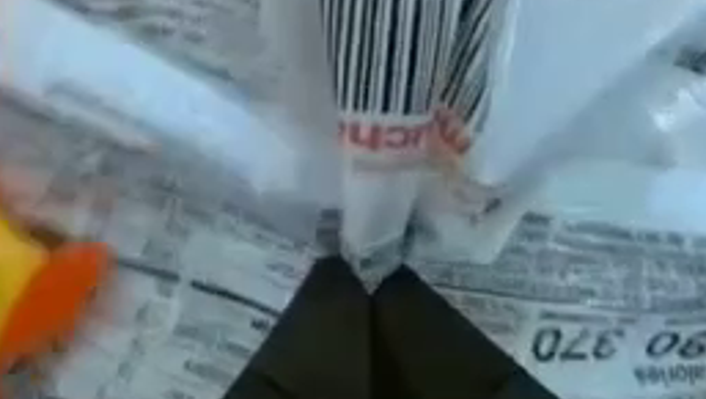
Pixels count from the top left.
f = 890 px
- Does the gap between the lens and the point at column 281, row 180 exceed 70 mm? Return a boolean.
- True
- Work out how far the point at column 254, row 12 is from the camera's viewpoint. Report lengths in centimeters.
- 11 cm, roughly.
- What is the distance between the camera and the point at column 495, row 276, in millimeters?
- Close to 111 mm.
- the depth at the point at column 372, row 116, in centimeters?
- The camera is 11 cm from the point at column 372, row 116.
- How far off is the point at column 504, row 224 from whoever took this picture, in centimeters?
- The depth is 11 cm.
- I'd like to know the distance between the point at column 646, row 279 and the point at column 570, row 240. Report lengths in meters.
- Best guess: 0.01 m.
